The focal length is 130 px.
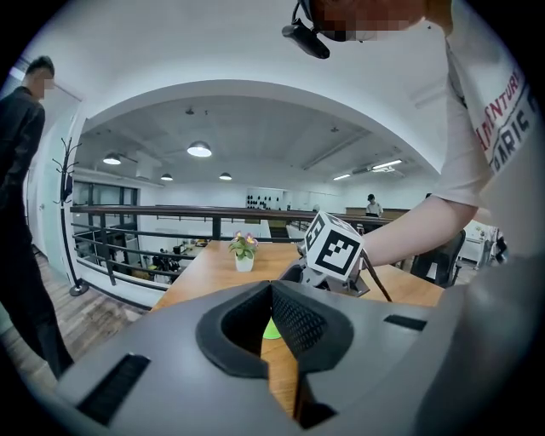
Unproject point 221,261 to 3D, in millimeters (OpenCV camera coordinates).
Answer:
(-211, 183, 535)

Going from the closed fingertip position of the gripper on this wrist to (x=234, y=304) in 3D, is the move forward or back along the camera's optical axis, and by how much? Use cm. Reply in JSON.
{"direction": "back", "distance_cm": 4.2}

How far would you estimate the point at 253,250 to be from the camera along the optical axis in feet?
1.49

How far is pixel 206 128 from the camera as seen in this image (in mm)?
2627

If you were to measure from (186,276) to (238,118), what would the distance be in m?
3.25

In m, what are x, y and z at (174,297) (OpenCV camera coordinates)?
(-0.251, 0.208, 0.265)

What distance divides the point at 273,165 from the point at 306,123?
216.3 centimetres

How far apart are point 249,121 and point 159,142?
2.84 meters

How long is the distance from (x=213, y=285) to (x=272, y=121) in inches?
129.28

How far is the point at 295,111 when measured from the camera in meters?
2.15

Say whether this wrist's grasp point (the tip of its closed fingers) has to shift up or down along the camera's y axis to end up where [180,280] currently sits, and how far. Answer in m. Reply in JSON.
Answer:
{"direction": "down", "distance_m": 0.143}

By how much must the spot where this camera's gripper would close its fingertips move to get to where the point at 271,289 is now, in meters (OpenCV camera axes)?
(-0.007, 0.003, -0.012)

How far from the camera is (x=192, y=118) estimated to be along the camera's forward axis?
2214 millimetres

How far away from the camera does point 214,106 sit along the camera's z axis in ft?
6.55

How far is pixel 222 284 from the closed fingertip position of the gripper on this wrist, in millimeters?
337

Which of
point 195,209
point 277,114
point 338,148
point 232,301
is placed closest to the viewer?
point 232,301

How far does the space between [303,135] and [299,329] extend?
12.319ft

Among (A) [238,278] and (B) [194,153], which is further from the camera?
(B) [194,153]

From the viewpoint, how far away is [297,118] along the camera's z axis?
7.802 feet

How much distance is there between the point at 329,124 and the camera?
2.40 m

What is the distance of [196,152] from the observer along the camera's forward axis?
2.12 m

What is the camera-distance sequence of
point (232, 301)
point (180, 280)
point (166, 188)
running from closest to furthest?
point (232, 301) < point (180, 280) < point (166, 188)

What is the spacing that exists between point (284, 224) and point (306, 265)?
5330 mm

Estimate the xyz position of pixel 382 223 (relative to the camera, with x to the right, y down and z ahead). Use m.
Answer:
(1.250, 0.045, 1.162)

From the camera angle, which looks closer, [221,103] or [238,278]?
[238,278]

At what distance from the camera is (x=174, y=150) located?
132.60 inches

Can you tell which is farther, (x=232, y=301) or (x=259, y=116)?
(x=259, y=116)
